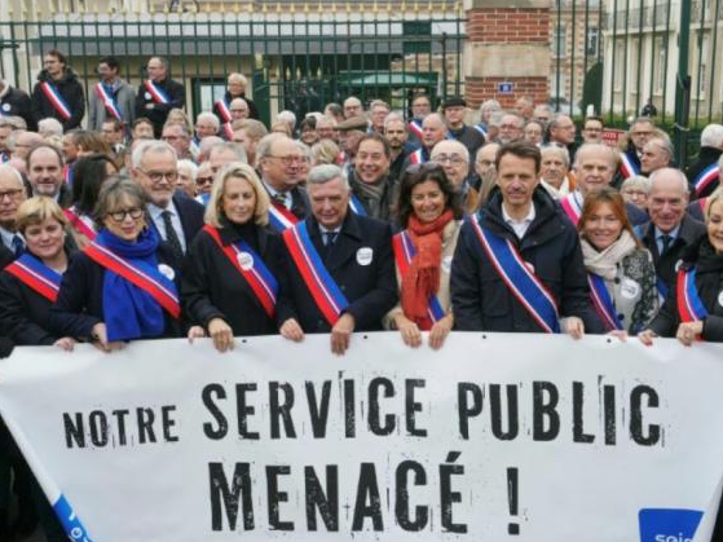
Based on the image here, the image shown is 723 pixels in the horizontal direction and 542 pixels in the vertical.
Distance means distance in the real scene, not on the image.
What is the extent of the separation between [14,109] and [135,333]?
772 cm

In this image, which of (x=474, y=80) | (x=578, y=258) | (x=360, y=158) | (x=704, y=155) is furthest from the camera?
(x=474, y=80)

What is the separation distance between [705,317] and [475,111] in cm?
732

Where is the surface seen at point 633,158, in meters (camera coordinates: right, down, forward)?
(2.18, -0.90, 7.48)

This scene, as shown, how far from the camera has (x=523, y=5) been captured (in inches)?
414

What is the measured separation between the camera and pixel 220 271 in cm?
445

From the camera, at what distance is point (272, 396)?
14.6 ft

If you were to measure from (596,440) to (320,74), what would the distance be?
331 inches

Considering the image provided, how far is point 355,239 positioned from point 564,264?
1003 millimetres

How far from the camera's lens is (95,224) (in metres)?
4.93

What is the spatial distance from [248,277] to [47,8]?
37520 mm

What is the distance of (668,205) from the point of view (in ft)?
15.5

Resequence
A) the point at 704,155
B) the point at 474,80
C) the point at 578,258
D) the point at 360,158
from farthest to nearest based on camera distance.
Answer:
the point at 474,80
the point at 704,155
the point at 360,158
the point at 578,258

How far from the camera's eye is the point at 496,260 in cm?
431

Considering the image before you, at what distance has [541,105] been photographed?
10078mm

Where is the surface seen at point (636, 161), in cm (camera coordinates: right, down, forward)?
(221, -88, 748)

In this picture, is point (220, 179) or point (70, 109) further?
point (70, 109)

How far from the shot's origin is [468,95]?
36.4 ft

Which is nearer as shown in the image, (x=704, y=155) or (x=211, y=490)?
(x=211, y=490)

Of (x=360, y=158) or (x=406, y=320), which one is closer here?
(x=406, y=320)

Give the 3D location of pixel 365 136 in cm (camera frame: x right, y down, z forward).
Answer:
(3, -86, 601)

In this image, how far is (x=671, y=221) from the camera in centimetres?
476

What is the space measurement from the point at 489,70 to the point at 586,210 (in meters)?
6.54
